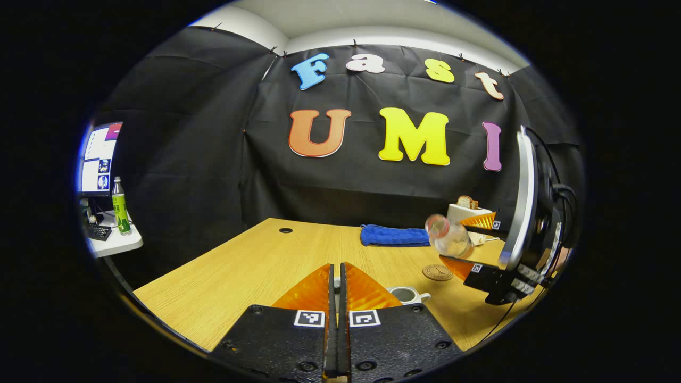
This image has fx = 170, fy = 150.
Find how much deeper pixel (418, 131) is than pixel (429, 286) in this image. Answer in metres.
0.394 metres
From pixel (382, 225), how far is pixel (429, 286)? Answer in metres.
0.456 metres
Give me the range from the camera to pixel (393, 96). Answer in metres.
0.694 metres
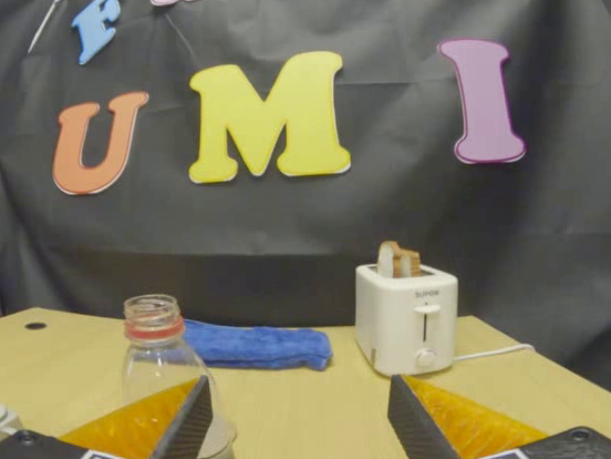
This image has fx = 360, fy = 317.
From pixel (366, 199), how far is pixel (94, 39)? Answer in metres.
1.205 metres
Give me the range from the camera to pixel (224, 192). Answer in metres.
0.769 metres
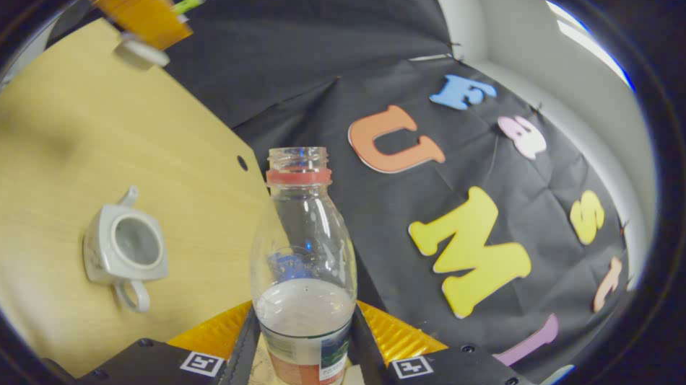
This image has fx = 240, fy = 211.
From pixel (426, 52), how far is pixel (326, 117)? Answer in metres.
1.029 metres
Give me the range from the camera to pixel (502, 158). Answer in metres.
0.803 metres
